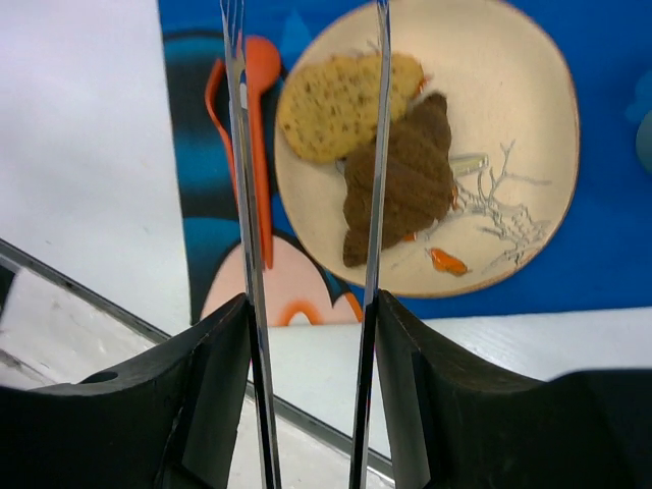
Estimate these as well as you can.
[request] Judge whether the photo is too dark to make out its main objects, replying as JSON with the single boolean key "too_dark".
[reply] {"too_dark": false}
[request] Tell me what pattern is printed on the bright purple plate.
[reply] The plate is cream-coloured rather than bright purple, and it has a grey branch-like pattern.
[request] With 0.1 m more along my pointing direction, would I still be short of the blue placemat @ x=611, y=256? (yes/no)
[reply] no
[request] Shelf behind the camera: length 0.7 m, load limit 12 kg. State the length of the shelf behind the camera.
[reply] The shelf behind the camera is 0.7 m long.
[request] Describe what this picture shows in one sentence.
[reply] A gripper with two long metal fingers reaches over a table where a pale plate holding a yellow speckled piece, a brown piece and small orange bits sits on a colourful mat beside orange utensils.
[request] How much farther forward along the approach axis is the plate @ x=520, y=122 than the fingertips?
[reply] about 0.149 m
